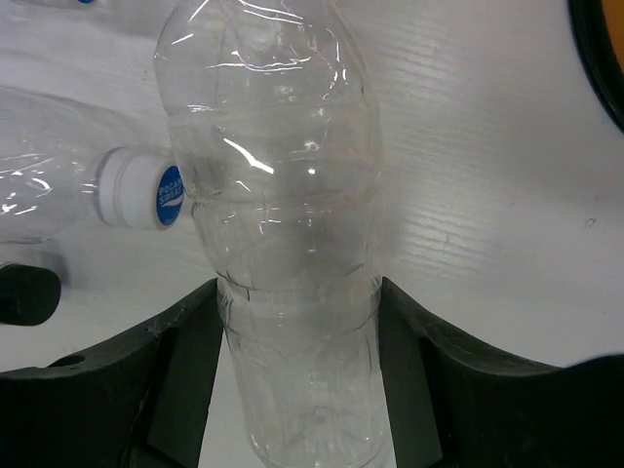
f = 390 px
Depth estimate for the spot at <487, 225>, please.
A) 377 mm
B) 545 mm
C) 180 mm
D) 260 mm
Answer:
C
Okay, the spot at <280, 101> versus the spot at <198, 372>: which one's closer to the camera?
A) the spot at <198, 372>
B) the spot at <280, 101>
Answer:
A
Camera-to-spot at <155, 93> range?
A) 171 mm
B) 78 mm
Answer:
A
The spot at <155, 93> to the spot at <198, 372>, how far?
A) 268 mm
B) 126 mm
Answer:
B
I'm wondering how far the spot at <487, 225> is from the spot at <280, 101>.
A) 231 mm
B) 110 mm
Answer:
B
